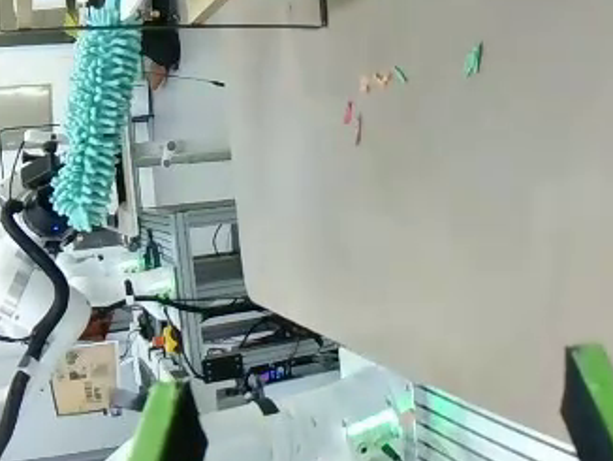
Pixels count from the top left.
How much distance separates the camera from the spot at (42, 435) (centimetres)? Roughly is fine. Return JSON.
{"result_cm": 548}
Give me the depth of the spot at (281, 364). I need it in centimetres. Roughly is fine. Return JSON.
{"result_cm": 269}
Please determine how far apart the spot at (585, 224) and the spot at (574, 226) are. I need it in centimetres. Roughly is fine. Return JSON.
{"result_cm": 1}
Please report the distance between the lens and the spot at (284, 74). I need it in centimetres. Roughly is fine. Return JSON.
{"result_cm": 88}
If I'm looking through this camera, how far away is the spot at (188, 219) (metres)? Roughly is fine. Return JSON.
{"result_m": 2.49}
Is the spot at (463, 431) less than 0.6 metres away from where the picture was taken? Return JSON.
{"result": false}
